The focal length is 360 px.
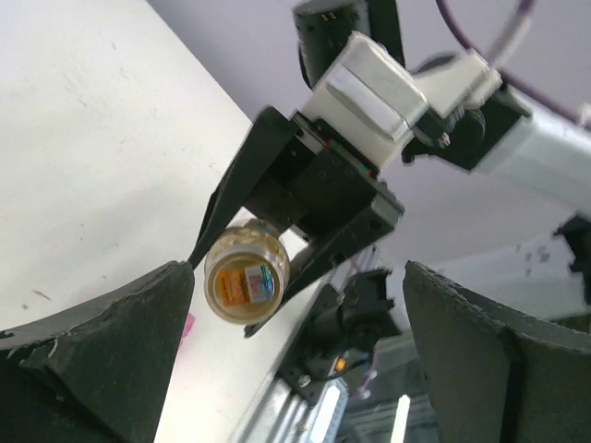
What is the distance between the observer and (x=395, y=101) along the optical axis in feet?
0.511

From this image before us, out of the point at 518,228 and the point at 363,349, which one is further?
the point at 518,228

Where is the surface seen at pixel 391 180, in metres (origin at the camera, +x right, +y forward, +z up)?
(0.185, 0.702, 0.087)

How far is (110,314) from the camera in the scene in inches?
3.46

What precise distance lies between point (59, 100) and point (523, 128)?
49.9 centimetres

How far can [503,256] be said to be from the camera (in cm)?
39.4

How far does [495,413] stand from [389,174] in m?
0.649

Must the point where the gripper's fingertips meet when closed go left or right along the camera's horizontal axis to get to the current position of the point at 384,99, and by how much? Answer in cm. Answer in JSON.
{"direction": "right", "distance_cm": 3.8}

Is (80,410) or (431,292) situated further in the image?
(431,292)

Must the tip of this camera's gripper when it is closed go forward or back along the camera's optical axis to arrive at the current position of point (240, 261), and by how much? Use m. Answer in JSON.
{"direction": "forward", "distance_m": 0.030}

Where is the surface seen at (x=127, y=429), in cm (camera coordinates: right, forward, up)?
(-4.5, 9.5, -5.4)

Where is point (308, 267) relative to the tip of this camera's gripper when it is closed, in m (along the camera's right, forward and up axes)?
(0.008, 0.074, -0.008)

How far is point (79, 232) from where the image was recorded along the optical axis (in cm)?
37.9

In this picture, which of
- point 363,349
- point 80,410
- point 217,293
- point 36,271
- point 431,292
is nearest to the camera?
point 80,410

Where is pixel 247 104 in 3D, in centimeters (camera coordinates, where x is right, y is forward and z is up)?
(-9.9, 73.0, 24.3)

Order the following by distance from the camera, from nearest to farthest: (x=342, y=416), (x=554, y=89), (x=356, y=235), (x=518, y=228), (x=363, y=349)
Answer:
1. (x=356, y=235)
2. (x=363, y=349)
3. (x=342, y=416)
4. (x=554, y=89)
5. (x=518, y=228)

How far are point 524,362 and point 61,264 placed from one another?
0.395 meters

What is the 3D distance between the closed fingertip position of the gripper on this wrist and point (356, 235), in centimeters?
7.3

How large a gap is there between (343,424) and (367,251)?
35.1 centimetres

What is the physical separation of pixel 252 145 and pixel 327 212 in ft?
0.217

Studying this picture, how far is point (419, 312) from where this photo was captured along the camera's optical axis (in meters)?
0.127

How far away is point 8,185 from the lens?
356 mm

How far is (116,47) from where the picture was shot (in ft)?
1.831

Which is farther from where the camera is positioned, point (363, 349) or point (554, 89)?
point (554, 89)

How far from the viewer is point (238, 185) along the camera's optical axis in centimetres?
21.2

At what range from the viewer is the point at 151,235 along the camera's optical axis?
434mm

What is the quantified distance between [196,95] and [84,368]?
2.051 ft
